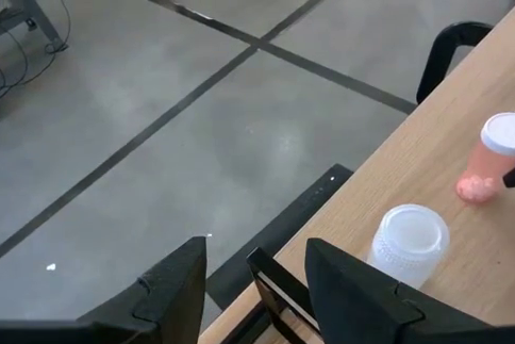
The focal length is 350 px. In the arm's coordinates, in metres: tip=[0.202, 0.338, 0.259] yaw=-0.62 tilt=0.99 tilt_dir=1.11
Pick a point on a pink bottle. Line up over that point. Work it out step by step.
Pink bottle: pixel (511, 136)
Going straight down, the gripper lands at: (295, 343)
Error right in the picture ≈ 0.129 m
Error up in the picture ≈ 0.085 m
Picture right, in the arm's axes = (cos(yaw), sin(yaw)) = (cos(-0.62), sin(-0.62)) = (0.814, -0.581)
Picture up, in the arm's axes = (-sin(yaw), cos(yaw)) = (0.581, 0.814)
Move = error right × picture right + error up × picture up = 0.129 × (0.814, -0.581) + 0.085 × (0.581, 0.814) = (0.154, -0.006) m
Goal = tip + move = (0.202, 0.338) + (0.154, -0.006) = (0.356, 0.332) m
Distance to move = √(0.154² + (-0.006)²) = 0.154 m
Lined up before the move (within 0.02 m)? 0.154 ≥ 0.02, so no
